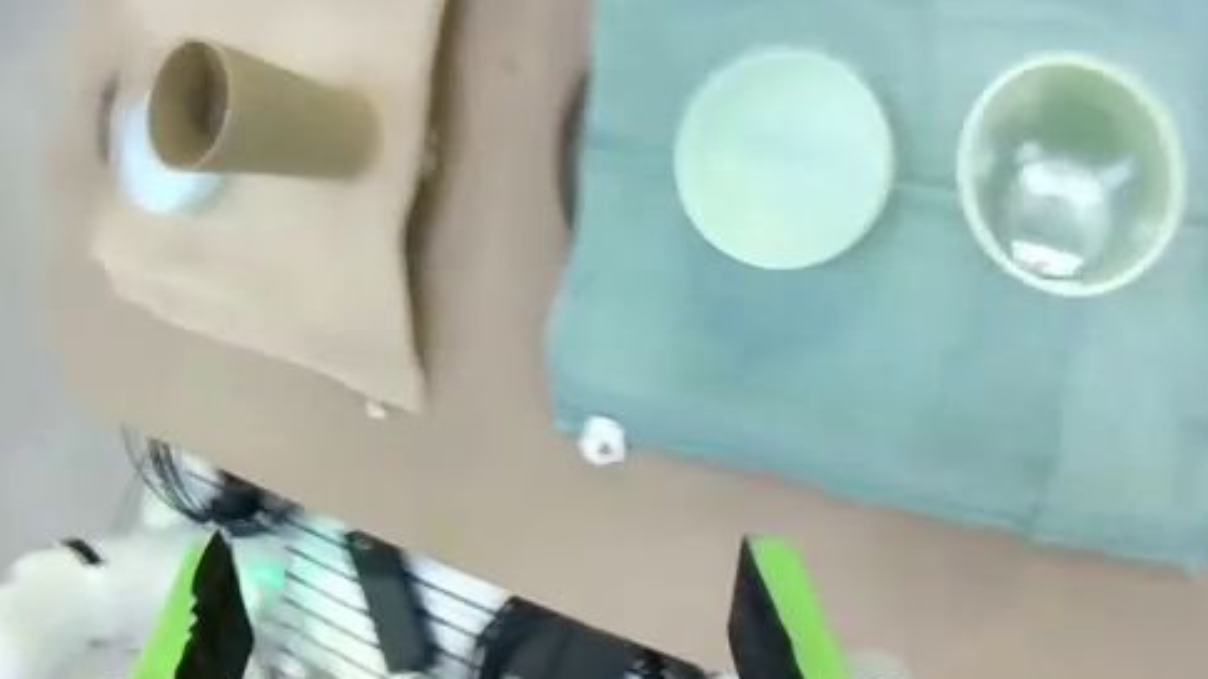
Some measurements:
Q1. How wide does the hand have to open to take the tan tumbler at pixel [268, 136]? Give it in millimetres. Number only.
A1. 74

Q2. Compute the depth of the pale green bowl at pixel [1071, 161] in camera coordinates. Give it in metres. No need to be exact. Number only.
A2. 0.40

